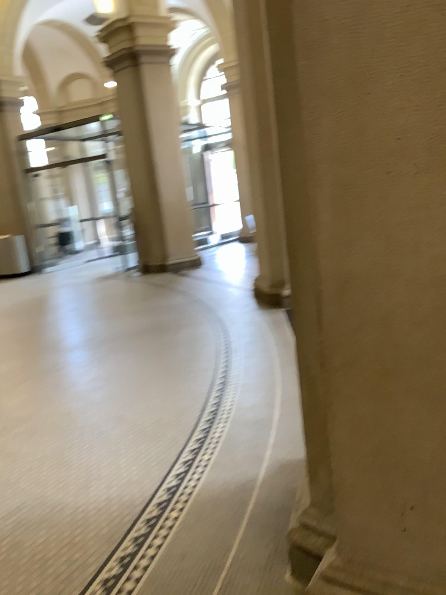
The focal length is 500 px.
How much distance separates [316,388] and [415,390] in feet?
1.09

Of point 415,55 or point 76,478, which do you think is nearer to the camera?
point 415,55

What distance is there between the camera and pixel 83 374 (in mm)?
4406

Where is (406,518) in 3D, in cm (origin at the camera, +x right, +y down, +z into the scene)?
(51, 63, 140)

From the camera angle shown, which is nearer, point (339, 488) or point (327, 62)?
point (327, 62)

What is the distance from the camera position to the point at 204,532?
2164mm

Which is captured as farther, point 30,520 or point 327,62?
point 30,520

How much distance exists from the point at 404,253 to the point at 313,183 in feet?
0.95

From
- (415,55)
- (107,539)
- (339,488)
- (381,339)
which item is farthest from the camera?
(107,539)

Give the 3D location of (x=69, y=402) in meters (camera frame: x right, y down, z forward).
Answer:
(-1.19, 0.82, 3.83)

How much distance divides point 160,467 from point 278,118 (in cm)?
198

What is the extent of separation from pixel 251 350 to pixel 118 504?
2.24 meters

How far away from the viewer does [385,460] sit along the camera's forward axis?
4.56ft

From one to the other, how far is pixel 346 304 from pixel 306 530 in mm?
937

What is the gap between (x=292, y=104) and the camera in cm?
140

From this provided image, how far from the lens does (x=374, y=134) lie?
1.21 metres

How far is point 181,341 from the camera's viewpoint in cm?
497

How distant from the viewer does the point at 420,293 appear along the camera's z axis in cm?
124

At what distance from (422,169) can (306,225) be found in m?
0.33

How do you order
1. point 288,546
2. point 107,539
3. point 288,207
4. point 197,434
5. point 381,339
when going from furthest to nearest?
point 197,434
point 107,539
point 288,546
point 288,207
point 381,339

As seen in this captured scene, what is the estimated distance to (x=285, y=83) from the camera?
4.78 feet

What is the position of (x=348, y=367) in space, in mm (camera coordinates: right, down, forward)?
(346, 198, 1382)

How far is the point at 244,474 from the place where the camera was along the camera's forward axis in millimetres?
2572
